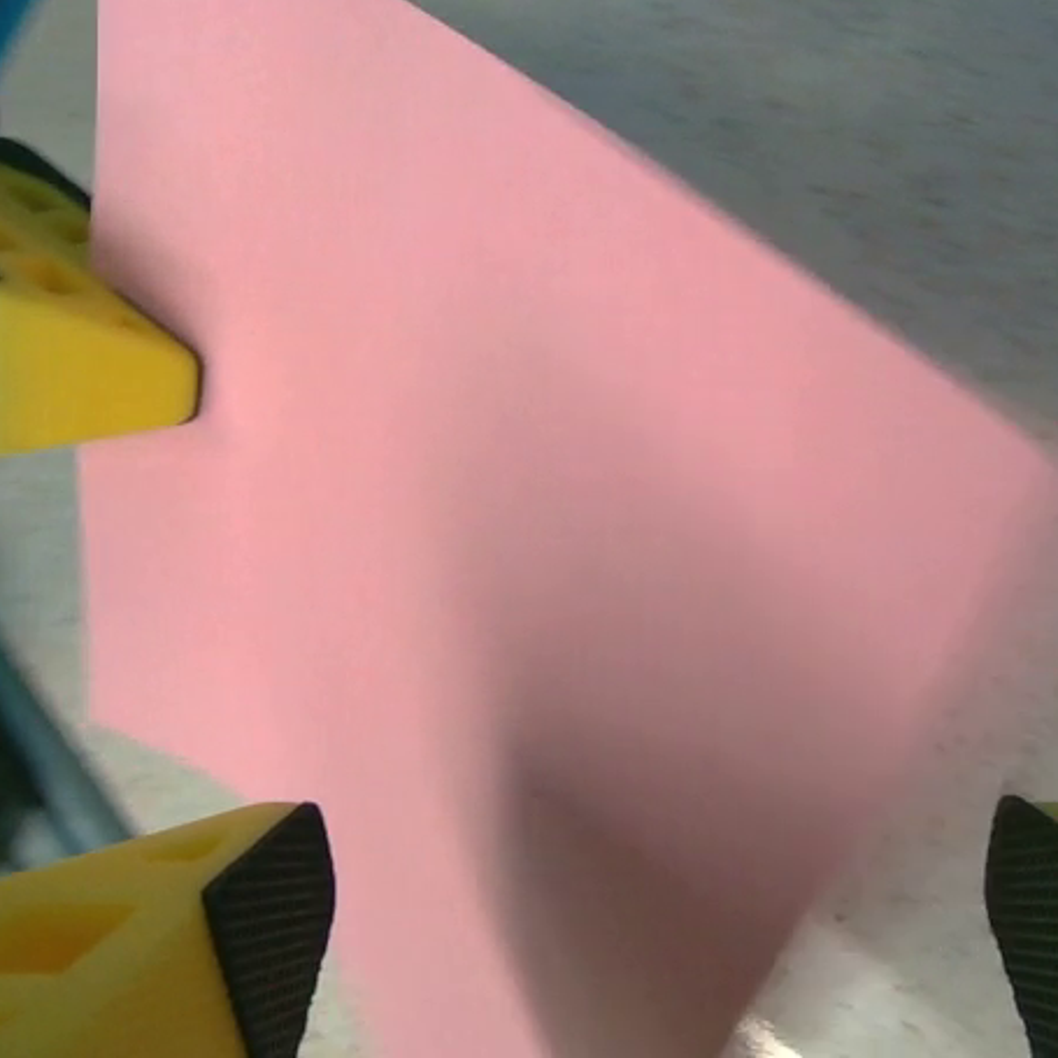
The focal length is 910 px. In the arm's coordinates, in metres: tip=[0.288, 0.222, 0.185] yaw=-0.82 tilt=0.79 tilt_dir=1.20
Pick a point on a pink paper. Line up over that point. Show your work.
Pink paper: at (563, 552)
Where the gripper would land: (920, 771)
Error right in the picture ~ -0.033 m
Error up in the picture ~ 0.040 m
Picture right, in the arm's axes = (cos(yaw), sin(yaw)) = (cos(-0.82), sin(-0.82)) = (0.682, -0.731)
Picture up, in the arm's axes = (-sin(yaw), cos(yaw)) = (0.731, 0.682)
Move = error right * picture right + error up * picture up = -0.033 * (0.682, -0.731) + 0.040 * (0.731, 0.682) = (0.007, 0.051) m
Goal = tip + move = (0.288, 0.222) + (0.007, 0.051) = (0.295, 0.273) m
Distance to move = sqrt(0.007**2 + 0.051**2) = 0.051 m
Lined up before the move (within 0.02 m)? 0.051 >= 0.02, so no
